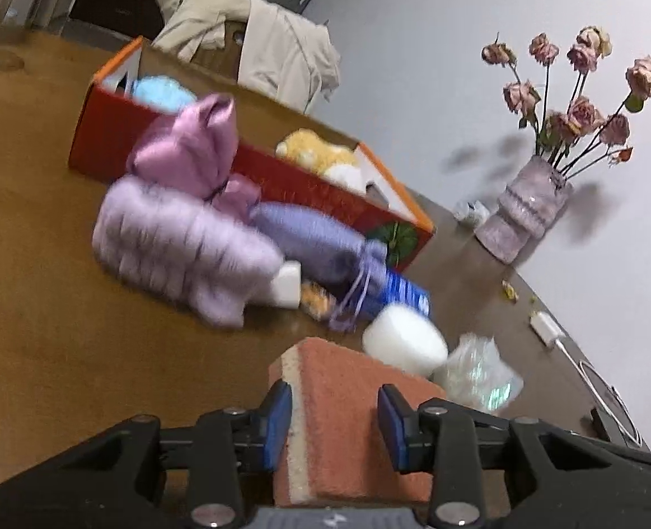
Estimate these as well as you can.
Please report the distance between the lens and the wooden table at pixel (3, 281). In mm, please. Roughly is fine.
approx. 165 millimeters
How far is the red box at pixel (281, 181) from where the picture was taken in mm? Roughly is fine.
approx. 319 millimeters
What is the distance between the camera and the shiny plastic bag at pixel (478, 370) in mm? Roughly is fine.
approx. 272 millimeters
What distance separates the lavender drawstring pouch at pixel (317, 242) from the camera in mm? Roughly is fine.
approx. 279 millimeters
